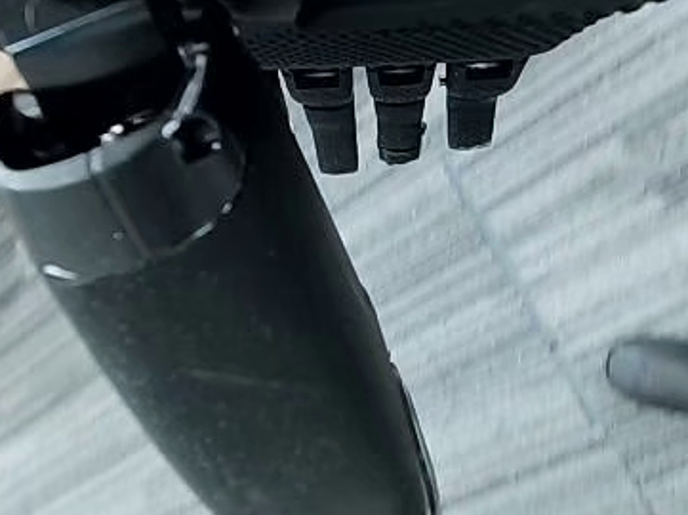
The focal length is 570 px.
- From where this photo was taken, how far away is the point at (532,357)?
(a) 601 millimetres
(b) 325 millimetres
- a
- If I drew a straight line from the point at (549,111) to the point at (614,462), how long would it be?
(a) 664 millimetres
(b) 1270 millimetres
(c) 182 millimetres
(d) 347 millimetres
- d
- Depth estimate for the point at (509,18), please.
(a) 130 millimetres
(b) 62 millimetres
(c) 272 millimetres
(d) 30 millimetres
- b
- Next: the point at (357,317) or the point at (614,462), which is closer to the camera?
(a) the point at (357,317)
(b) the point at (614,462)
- a
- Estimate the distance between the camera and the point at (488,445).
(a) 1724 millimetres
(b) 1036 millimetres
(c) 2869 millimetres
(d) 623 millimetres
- d
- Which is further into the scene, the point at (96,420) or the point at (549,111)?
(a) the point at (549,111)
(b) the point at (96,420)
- b
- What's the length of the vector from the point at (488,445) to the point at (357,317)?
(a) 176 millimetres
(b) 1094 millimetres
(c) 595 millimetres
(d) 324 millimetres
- c
